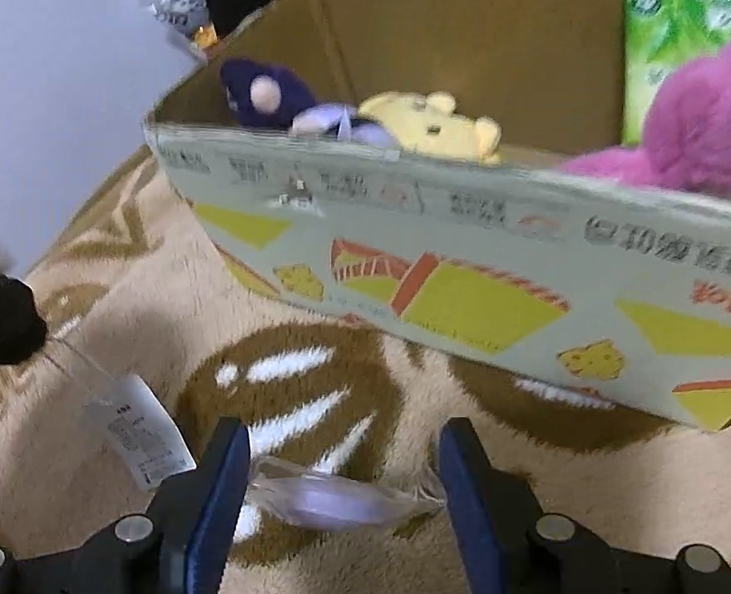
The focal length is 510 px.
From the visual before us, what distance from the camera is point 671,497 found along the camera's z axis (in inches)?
6.25

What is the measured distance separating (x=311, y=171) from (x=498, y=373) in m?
0.12

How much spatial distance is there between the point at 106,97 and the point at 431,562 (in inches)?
46.51

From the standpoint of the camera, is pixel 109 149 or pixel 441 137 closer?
pixel 441 137

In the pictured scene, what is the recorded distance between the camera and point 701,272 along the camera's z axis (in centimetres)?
11.2

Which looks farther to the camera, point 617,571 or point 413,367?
point 413,367

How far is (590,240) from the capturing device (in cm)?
12.4

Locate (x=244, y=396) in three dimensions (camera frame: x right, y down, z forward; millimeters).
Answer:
(-57, 47, 234)

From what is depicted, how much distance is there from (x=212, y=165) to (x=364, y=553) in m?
0.16

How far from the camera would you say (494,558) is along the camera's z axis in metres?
0.07

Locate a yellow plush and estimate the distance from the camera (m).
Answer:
(430, 126), 0.226 m

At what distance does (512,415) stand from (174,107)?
0.19 metres

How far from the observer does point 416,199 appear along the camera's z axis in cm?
14.3

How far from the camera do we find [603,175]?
0.11m

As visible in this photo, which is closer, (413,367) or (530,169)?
(530,169)

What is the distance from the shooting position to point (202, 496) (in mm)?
85

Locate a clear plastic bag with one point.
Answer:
(338, 501)

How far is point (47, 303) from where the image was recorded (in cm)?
33.9

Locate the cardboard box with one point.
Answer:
[513, 289]

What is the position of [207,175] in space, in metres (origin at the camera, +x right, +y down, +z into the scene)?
(-0.060, -0.047, 0.187)
